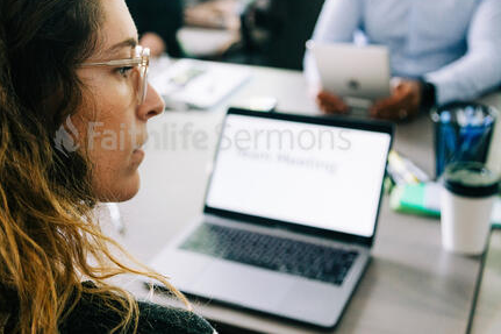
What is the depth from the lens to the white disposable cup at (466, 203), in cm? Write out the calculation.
Opposite edges: (474, 163), (458, 254)
Physical span parallel to the image plane ~ 16.8 cm
Span in pixels = sqrt((474 - 458)**2 + (254 - 163)**2) = 92 px
Focal length ~ 560 px
Distance = focal length * physical span / span in pixels = 560 * 16.8 / 92 = 102.3 cm
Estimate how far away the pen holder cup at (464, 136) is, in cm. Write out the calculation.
Opposite edges: (437, 107), (437, 178)
Physical span parallel to the image plane ~ 15.9 cm
Span in pixels = 178 - 107 = 71 px
Distance = focal length * physical span / span in pixels = 560 * 15.9 / 71 = 125.4 cm
